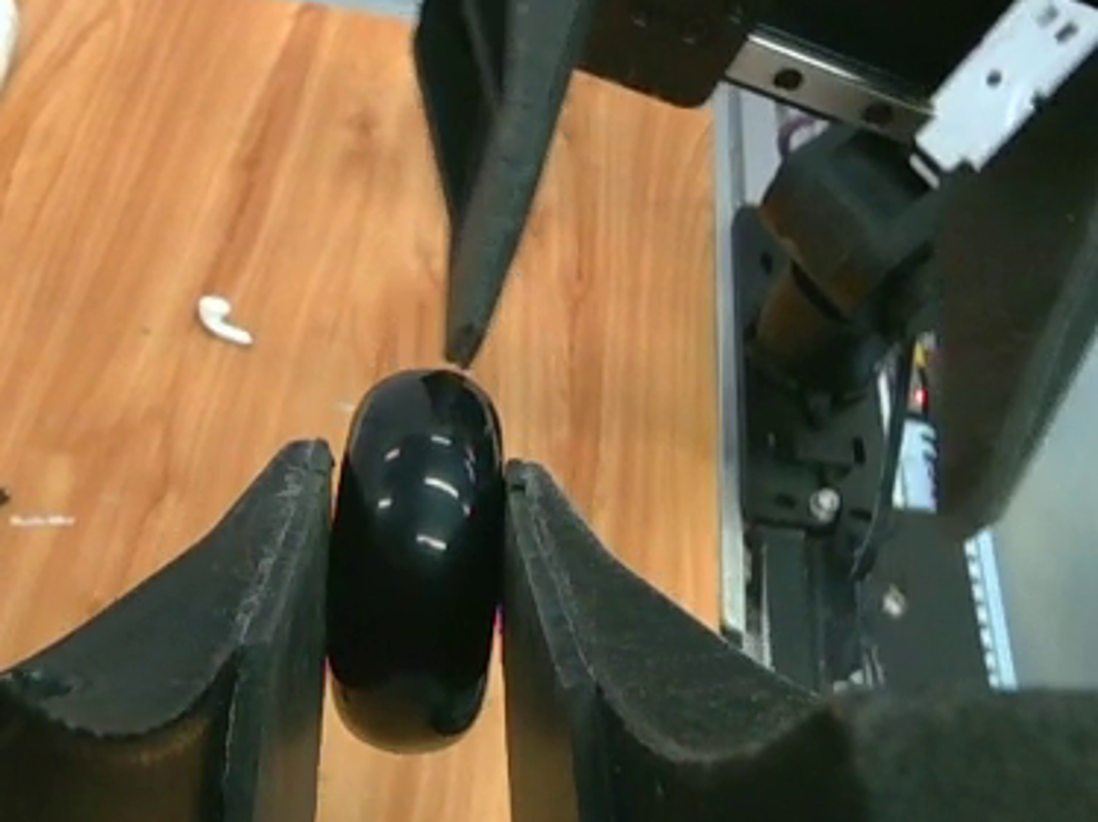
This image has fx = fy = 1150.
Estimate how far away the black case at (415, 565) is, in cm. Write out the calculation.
True span ≈ 4.6 cm
Endpoints: (409, 753), (422, 371)
Span in pixels = √((422 - 409)² + (753 - 371)²) = 382 px
Depth = focal length · true span / span in pixels = 1150 · 4.6 / 382 = 13.8 cm
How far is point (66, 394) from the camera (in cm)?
52.7
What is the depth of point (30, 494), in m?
0.495
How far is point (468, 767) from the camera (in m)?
0.445
